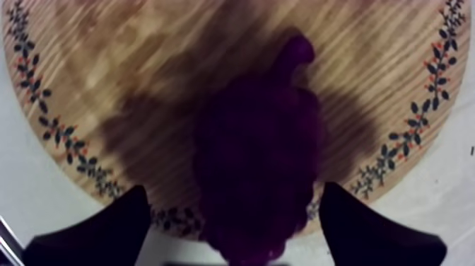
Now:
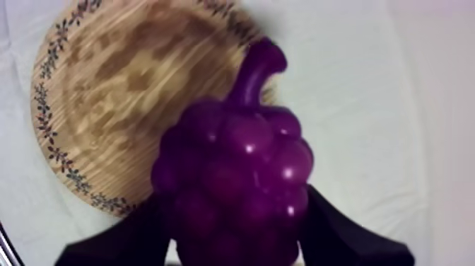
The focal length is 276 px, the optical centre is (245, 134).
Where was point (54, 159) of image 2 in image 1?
[52, 140]
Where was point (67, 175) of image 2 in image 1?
[78, 169]
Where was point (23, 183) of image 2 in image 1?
[17, 177]
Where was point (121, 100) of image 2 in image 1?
[178, 10]
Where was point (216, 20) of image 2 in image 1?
out of view
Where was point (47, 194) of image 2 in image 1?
[54, 195]
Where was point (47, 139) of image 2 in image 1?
[35, 103]
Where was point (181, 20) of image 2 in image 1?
out of view
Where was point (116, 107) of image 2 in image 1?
[169, 27]
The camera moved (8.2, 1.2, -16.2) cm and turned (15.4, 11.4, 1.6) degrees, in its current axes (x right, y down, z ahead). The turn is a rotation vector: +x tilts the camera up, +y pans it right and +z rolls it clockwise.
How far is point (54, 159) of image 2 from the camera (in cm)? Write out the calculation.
In image 1: (52, 140)
Lens distortion: too large to triangulate
Depth by eye ≈ 27.5 cm
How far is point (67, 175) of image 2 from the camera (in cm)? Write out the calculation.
In image 1: (78, 169)
Lens distortion: too large to triangulate
Depth by eye ≈ 28.0 cm
